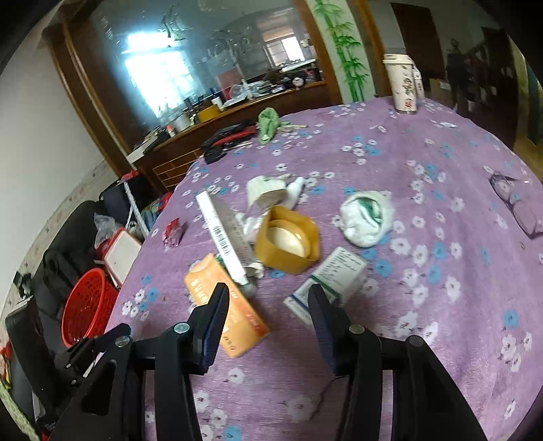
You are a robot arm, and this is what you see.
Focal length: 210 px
Of the spot at 398,125 and the spot at 256,331, which one is farther from the camera?
the spot at 398,125
Of the spot at 126,274 and the spot at 209,236, which one is farther from the camera?
the spot at 126,274
Of the spot at 364,130 and the spot at 289,276, which one is farther from the camera?
the spot at 364,130
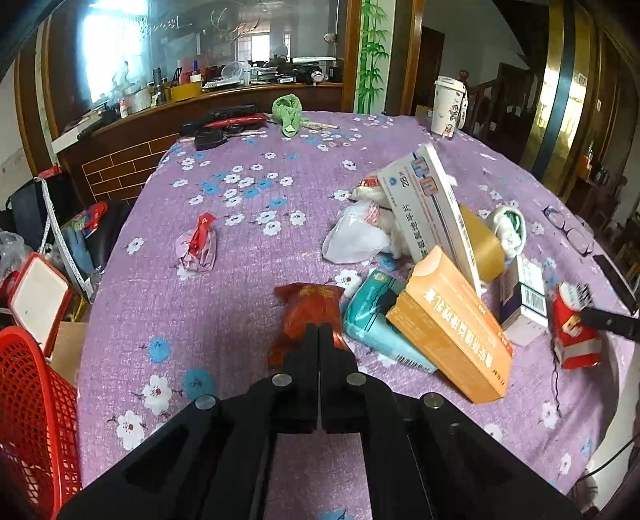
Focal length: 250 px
Of the spot at 302,233 and the spot at 171,339, which one is farther from the camera?
the spot at 302,233
Of the spot at 357,145 and the spot at 374,71, which one is farther from the camera?
the spot at 374,71
Of the spot at 510,309 and the spot at 326,376, which one is farther from the camera?
the spot at 510,309
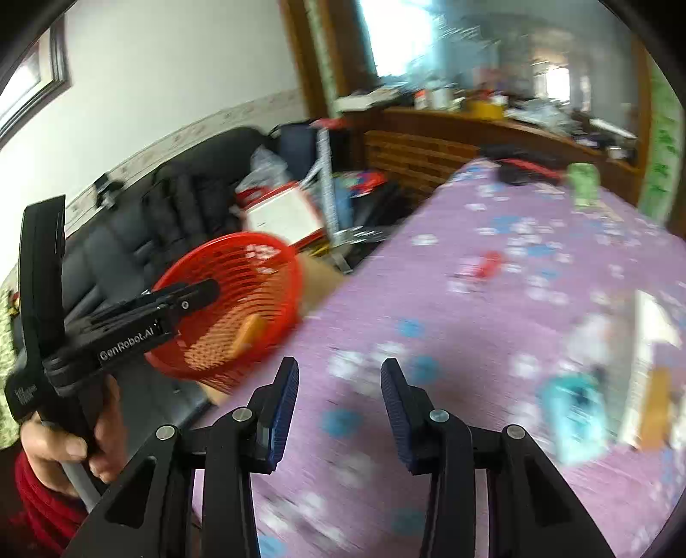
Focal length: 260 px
Of the spot at 361,372 and the spot at 135,381, which one is farther from the camera?
the spot at 135,381
Of the spot at 302,210 and the spot at 533,299, which one is farther from the camera?
the spot at 302,210
Of the spot at 395,478 and the spot at 121,220, which one is farther from the camera?
the spot at 121,220
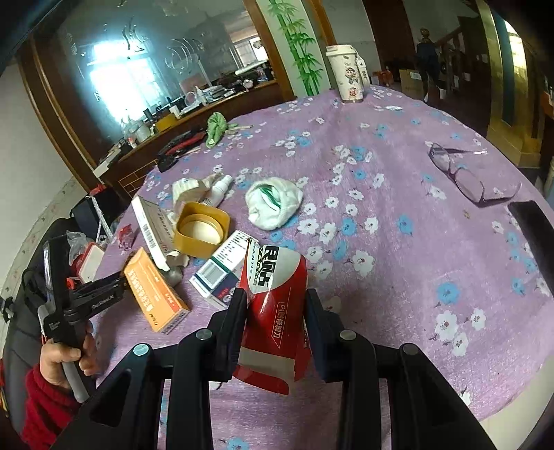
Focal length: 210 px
Of the spot at 210,245 and the spot at 317,90, which one is farther from the camera?
the spot at 317,90
Of the spot at 246,140 and the spot at 126,190, which one is farther from the camera?
the spot at 126,190
Of the spot at 237,196 and the spot at 222,223, which one is farther from the camera?
the spot at 237,196
